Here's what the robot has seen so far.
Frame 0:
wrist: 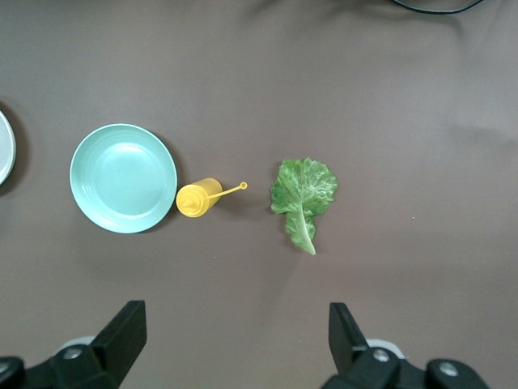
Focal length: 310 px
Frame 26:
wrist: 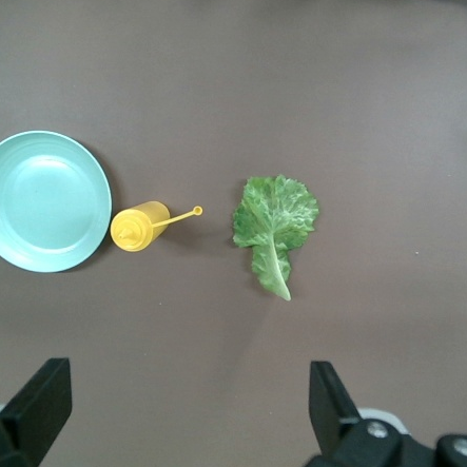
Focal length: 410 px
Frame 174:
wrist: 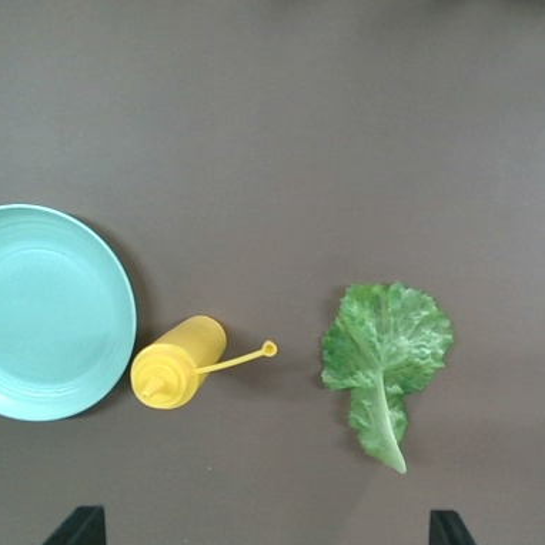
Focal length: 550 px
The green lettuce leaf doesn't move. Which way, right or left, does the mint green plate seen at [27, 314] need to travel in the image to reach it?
right

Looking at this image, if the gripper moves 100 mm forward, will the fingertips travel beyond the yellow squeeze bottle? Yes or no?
no

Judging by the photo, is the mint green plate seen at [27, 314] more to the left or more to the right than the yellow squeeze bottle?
left

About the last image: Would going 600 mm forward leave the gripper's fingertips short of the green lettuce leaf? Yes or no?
no

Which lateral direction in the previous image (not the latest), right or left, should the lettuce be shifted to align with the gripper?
left

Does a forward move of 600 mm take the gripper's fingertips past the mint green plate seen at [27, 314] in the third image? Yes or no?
yes

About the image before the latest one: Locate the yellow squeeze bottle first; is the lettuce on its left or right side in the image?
right

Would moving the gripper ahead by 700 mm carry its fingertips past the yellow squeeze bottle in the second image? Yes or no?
yes

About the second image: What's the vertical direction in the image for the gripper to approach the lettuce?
up

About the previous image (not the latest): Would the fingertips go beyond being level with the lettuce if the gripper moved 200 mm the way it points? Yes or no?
no

